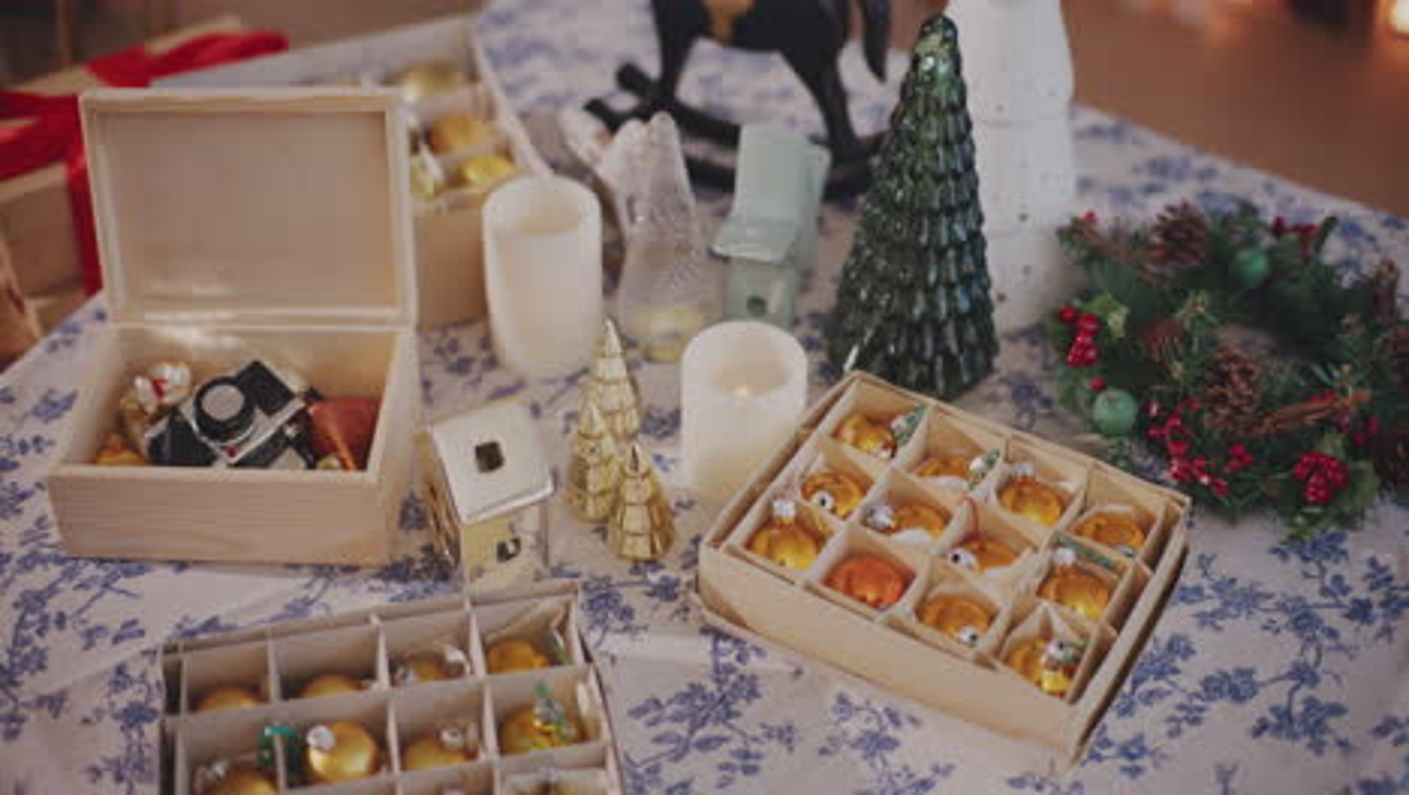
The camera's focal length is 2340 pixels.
- Tell me how far into the scene the clear glass ornament at (663, 245) sits, measured from the camera. A rough figure will do.
- The range from the camera to the clear glass ornament at (663, 245) is 5 feet.
- What's the distance to the white pillar candle at (543, 275) from the camera position? A rough figure will do.
- The white pillar candle at (543, 275) appears at a camera distance of 5 feet.
- What depth does the camera see the wooden box lid at? A rough figure will do.
- The distance between the lens and the wooden box lid is 5 feet.
- Estimate the true distance between the point at (1205, 594) and the wooden box lid at (251, 206). A rough figure will do.
- Taking depth into account, the point at (1205, 594) and the wooden box lid at (251, 206) are 2 feet apart.
- How far is the point at (982, 606) from the white pillar candle at (543, 275)? A rough figure will do.
- The distance separating the point at (982, 606) and the white pillar candle at (543, 275) is roughly 1 foot.
- What distance separates the point at (982, 606) from the camera? A rough figure will do.
- The distance between the lens and the point at (982, 606) is 4 feet.
- Say the depth of the point at (748, 540). A rough figure will do.
- From the lens, the point at (748, 540) is about 4 feet away.
